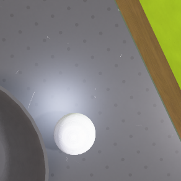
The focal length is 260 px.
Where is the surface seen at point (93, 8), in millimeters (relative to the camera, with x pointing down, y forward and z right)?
(-89, 289, 3)

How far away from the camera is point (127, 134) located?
288 millimetres

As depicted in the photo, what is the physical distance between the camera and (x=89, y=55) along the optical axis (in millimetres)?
289

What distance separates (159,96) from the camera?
28.9 cm

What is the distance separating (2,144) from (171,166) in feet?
0.617

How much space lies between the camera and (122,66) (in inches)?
11.36

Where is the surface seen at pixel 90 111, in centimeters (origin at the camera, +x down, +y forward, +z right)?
(2.3, 28.8, 0.0)

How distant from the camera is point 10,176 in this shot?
0.282 m

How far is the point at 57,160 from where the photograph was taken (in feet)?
0.946

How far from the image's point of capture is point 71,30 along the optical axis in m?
0.289

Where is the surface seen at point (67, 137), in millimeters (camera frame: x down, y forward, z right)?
(44, 246, -21)

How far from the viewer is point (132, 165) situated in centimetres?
28.8

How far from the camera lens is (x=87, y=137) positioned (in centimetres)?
25.0
